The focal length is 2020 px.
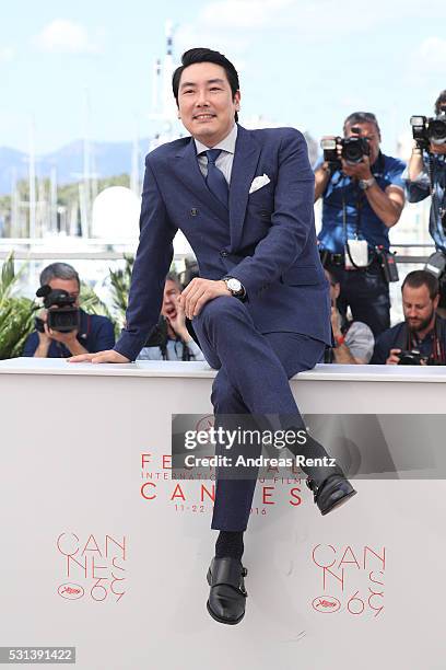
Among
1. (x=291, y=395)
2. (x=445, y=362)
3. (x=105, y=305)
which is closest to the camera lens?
(x=291, y=395)

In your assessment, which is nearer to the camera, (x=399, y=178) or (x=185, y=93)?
(x=185, y=93)

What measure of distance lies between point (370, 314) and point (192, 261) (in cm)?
104

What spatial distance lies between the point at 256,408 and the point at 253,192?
0.73 meters

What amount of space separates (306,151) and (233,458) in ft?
2.93

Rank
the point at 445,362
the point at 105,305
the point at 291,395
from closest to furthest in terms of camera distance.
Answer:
the point at 291,395, the point at 445,362, the point at 105,305

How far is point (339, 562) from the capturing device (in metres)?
5.32

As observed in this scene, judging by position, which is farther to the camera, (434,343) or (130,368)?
(434,343)

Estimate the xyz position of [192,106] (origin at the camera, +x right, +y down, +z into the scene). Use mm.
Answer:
(-81, -615, 5446)

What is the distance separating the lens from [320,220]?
31.2ft

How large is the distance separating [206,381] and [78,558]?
59 centimetres

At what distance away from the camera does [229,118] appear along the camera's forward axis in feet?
18.0

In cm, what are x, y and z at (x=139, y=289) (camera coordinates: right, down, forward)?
(-24, -13, 579)

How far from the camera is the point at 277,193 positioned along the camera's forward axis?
541 centimetres

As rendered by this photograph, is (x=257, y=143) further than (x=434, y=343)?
No

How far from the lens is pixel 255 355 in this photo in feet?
16.4

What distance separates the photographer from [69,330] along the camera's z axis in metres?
7.99

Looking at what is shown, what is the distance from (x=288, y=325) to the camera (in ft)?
17.6

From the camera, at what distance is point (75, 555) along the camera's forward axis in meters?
5.41

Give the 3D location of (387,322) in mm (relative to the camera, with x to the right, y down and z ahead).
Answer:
(743, -57, 9115)

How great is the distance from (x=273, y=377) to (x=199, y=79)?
0.93m

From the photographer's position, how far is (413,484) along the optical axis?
5245 millimetres

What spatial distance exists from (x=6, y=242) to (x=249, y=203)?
6192mm
